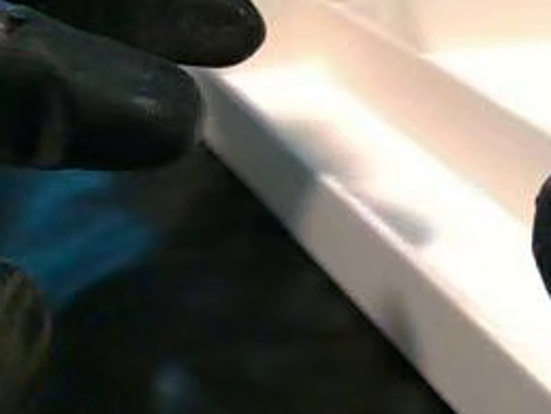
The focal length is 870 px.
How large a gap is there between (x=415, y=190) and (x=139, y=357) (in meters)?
0.087

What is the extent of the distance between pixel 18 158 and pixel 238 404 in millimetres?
84

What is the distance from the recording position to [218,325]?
210mm

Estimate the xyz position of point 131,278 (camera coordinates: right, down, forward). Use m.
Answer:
(-0.037, 0.018, 0.224)

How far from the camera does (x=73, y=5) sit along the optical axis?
0.632 feet

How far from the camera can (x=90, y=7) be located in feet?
0.628

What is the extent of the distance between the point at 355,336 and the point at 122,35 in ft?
0.286

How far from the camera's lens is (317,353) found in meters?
0.202

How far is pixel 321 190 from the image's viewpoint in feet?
0.666

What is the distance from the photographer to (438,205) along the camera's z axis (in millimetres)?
233

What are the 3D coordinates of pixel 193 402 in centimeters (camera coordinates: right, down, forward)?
(-1.8, 4.2, 19.2)

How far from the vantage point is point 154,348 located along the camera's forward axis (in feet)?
0.667

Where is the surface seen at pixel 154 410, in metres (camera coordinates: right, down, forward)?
(-0.026, 0.044, 0.189)

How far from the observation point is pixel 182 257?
0.229 meters

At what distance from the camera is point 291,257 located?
0.740 ft
